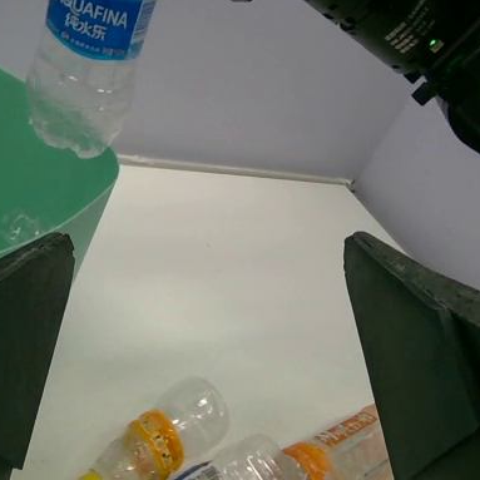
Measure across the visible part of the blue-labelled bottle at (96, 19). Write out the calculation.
Actual size ≈ 5.3 cm
Endpoints: (48, 11), (147, 29)
Size in pixels = sqrt((147 - 48)^2 + (29 - 11)^2) = 101 px
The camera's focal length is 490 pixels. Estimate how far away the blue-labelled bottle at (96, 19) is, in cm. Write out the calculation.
Depth = focal length * actual size / size in pixels = 490 * 5.3 / 101 = 25.7 cm
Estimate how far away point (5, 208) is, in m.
0.44
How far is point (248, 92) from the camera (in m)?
0.90
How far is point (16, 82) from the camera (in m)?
0.39
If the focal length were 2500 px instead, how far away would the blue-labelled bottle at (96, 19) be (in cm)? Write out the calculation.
Depth = focal length * actual size / size in pixels = 2500 * 5.3 / 101 = 131.2 cm
